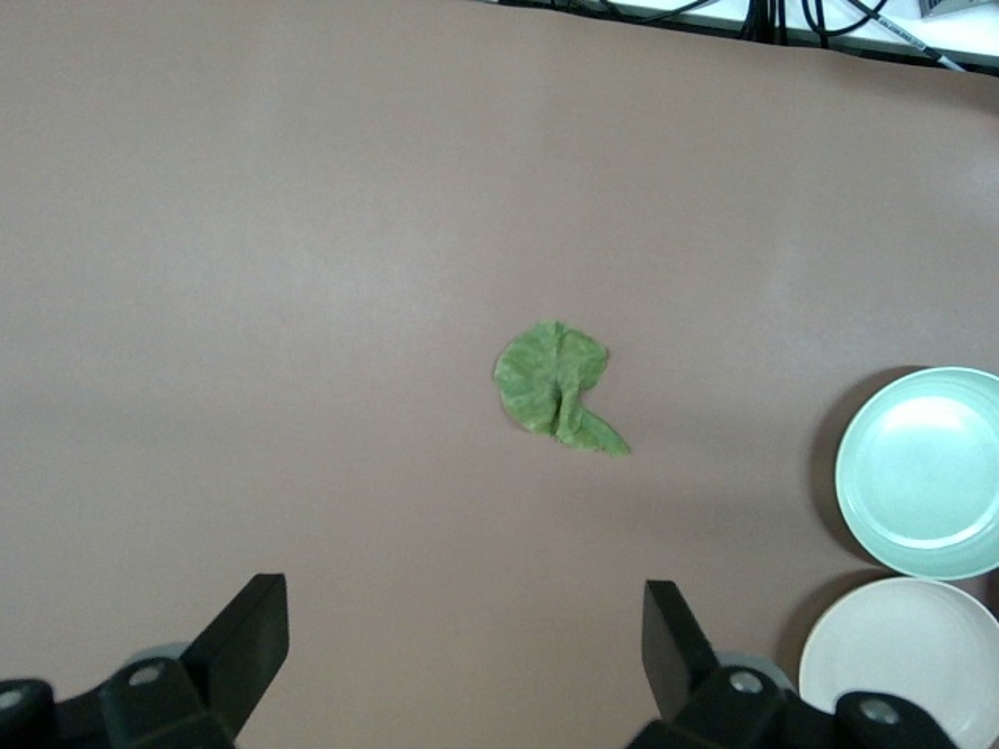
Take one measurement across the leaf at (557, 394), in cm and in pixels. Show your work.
Physical size ≈ 12.0 cm
Edge pixels: (541, 323), (569, 445)
Apparent size = √((569 − 541)² + (445 − 323)²) = 125 px
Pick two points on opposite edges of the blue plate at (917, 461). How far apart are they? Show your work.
Physical size ≈ 19.0 cm
Edge pixels: (917, 372), (917, 575)
Apparent size = 575 − 372 = 203 px
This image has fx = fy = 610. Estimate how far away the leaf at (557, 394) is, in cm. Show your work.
Depth = focal length × physical size ÷ apparent size = 610 × 12.0 ÷ 125 = 58.6 cm
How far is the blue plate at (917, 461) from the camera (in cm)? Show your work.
Depth = focal length × physical size ÷ apparent size = 610 × 19.0 ÷ 203 = 57.1 cm
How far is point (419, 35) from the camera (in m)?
0.57
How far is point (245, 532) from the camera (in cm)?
60.2
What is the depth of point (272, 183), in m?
0.58
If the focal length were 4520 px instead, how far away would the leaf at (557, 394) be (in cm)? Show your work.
Depth = focal length × physical size ÷ apparent size = 4520 × 12.0 ÷ 125 = 433.9 cm
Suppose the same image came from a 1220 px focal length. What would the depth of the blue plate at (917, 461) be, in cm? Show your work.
Depth = focal length × physical size ÷ apparent size = 1220 × 19.0 ÷ 203 = 114.2 cm
